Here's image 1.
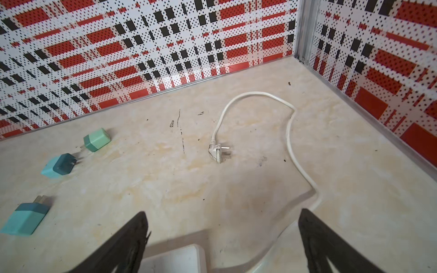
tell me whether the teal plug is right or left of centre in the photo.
Left

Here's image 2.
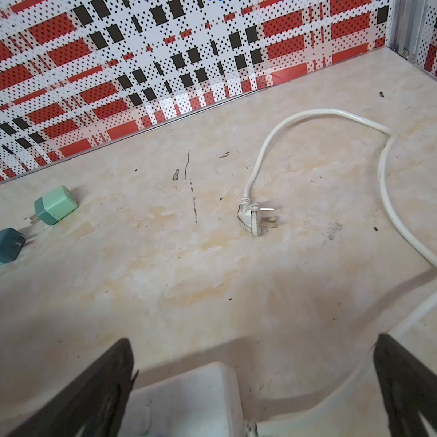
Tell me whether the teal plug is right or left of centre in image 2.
Left

